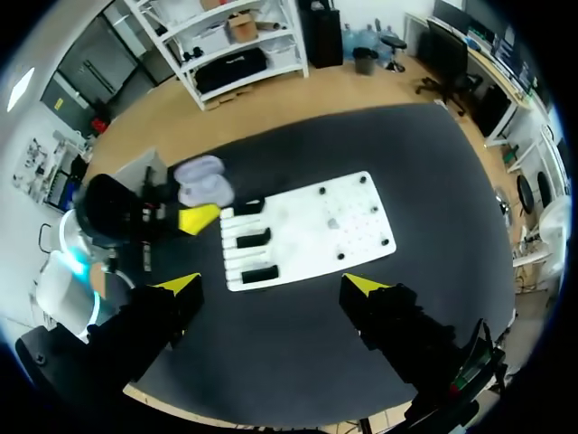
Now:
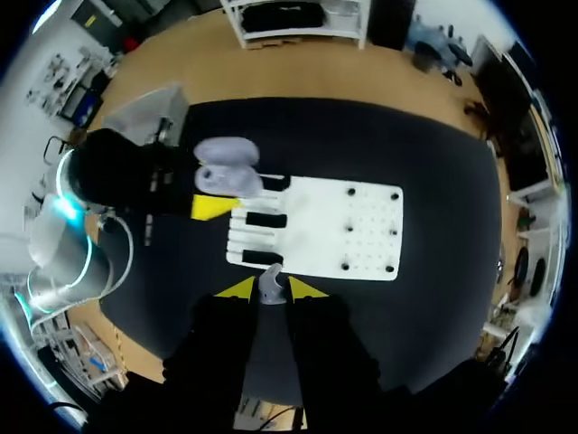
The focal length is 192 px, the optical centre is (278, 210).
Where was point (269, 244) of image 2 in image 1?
[264, 261]
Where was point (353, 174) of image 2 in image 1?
[320, 177]
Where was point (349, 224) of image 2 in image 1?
[330, 218]
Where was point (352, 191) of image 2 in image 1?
[323, 189]
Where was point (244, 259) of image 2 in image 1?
[244, 281]
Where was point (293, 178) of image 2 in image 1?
[267, 199]
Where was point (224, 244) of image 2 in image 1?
[223, 275]
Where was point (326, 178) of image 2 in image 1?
[297, 188]
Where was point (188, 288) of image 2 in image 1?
[202, 328]
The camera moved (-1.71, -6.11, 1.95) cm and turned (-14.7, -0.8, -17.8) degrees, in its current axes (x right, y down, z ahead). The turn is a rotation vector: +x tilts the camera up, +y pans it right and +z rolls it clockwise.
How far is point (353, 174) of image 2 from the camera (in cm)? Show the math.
Same point in image 1: (320, 177)
Lens distortion: too large to triangulate
Depth by eye ≈ 30.9 cm
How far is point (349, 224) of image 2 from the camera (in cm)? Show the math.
Same point in image 1: (330, 218)
Lens distortion: small
Without the rotation = (330, 218) rotated by (14.7, 0.8, 17.8) degrees = (336, 185)
Disparity in y = 185 - 224 = -39 px
Pixels from centre = 185 - 210 = -25 px
Depth = (focal length · move down - pixels from centre · move ahead) / disparity = (192 · (-6.11) - (-25) · 1.95) / (-39) = (-1173.12 - (-48.75)) / (-39) = -1124.37 / (-39) = 28.8 cm
